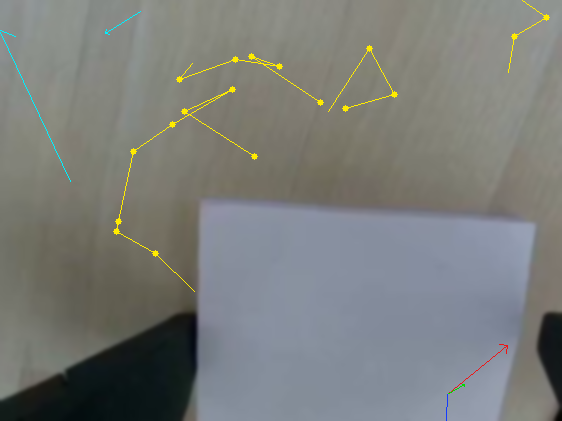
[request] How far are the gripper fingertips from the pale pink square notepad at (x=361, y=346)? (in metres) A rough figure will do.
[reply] Around 0.01 m, I'd say.
